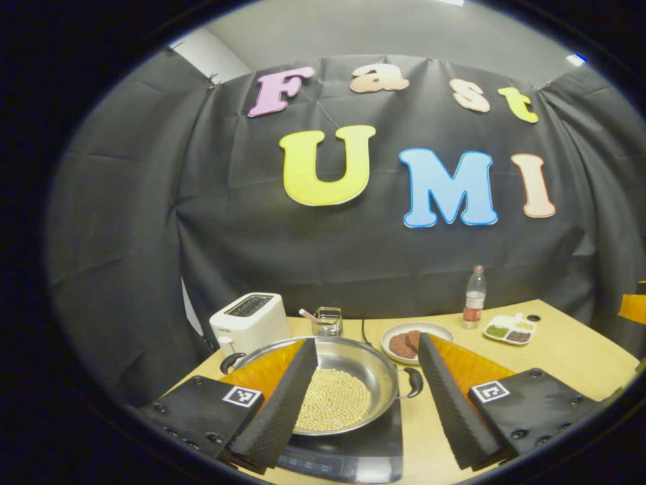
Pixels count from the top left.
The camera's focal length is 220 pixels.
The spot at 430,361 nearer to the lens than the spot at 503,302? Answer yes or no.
yes
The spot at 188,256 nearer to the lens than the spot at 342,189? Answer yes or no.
no
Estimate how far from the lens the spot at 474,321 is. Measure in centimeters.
Estimated at 50.8 centimeters.
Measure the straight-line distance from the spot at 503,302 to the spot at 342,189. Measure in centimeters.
The distance is about 79.7 centimeters.
